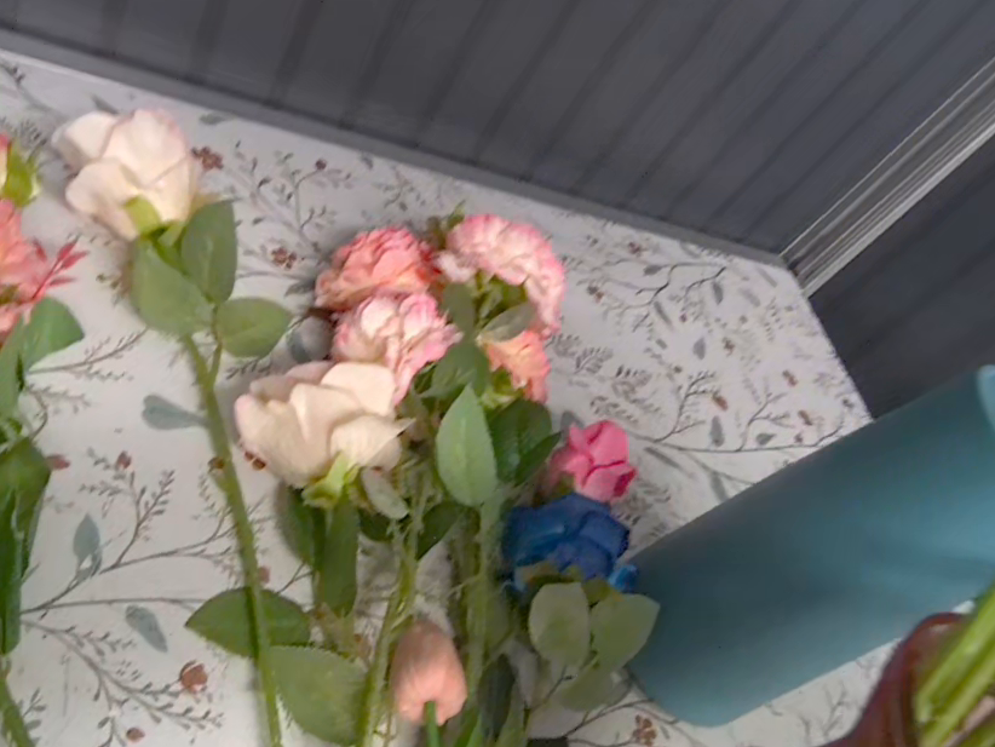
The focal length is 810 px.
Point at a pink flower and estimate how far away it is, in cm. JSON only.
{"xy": [400, 333], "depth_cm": 40.3}
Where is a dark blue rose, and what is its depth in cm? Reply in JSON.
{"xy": [569, 535], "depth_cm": 38.6}
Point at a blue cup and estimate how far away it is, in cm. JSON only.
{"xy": [875, 535], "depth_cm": 33.5}
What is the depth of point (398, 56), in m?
0.57
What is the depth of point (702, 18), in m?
0.60
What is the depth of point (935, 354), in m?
0.77
